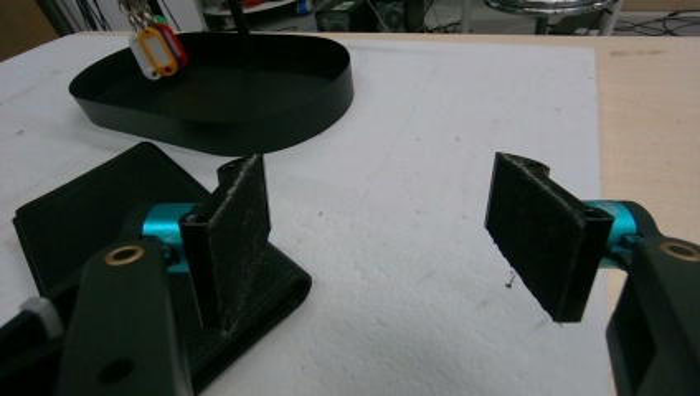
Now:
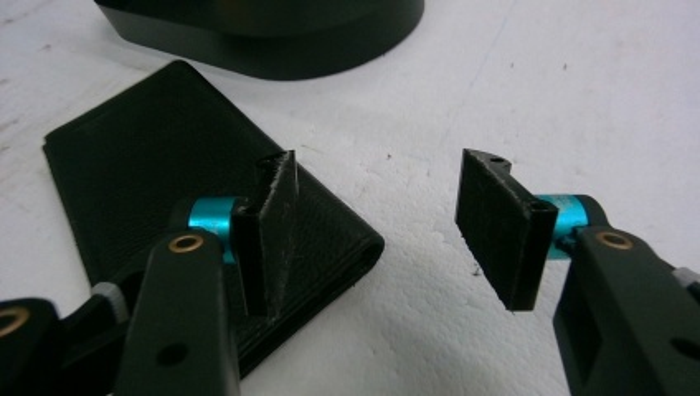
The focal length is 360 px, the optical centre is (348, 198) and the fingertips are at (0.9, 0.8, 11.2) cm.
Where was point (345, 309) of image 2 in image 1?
[280, 337]
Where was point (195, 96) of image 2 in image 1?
[159, 171]
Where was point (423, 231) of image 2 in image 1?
[345, 270]
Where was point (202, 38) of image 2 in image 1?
[166, 124]
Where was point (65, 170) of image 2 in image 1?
[34, 238]
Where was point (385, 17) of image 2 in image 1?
[323, 103]
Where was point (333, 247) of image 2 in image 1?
[268, 283]
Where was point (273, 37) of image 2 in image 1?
[227, 122]
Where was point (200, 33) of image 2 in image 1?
[165, 120]
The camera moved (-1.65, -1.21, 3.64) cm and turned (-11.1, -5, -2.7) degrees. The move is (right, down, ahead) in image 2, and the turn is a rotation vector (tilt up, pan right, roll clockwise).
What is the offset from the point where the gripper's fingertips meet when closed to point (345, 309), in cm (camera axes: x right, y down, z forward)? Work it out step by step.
Match in image 1: (280, 337)
Lens distortion: small
With the camera's turn undone = (280, 337) rotated by (11.1, 5, 2.7) degrees = (310, 258)
Parallax in y = 258 - 309 = -51 px
Pixels from centre = 258 - 198 = 60 px
Depth = (focal length * move down - pixels from centre * move ahead) / parallax = (360 * (-1.21) - 60 * 3.64) / (-51) = (-435.6 - 218.4) / (-51) = -654 / (-51) = 12.8 cm
Right of the camera = (x - centre x) * depth / focal length = (345 - 348) * 12.8 / 360 = -0.1 cm
Down from the camera = (y - centre y) * depth / focal length = (309 - 198) * 12.8 / 360 = 3.9 cm
From the fingertips = (right, down, depth) - fingertips = (-0.1, 3.9, 12.8) - (0.9, 0.8, 11.2) = (-1.0, 3.1, 1.6) cm
If I closed now, would that point be between the fingertips? no
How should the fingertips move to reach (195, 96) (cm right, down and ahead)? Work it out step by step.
Match in image 1: (159, 171)
Lens distortion: small
With the camera's turn undone = (159, 171) rotated by (11.1, 5, 2.7) degrees = (195, 93)
Parallax in y = 93 - 96 = -3 px, too small to triangulate
Depth: about 19.7 cm
Right of the camera = (x - centre x) * depth / focal length = (195 - 348) * 19.7 / 360 = -8.4 cm
Down from the camera = (y - centre y) * depth / focal length = (96 - 198) * 19.7 / 360 = -5.6 cm
From the fingertips = (right, down, depth) - fingertips = (-8.4, -5.6, 19.7) - (0.9, 0.8, 11.2) = (-9.3, -6.4, 8.5) cm
If I closed now, would that point be between the fingertips? no
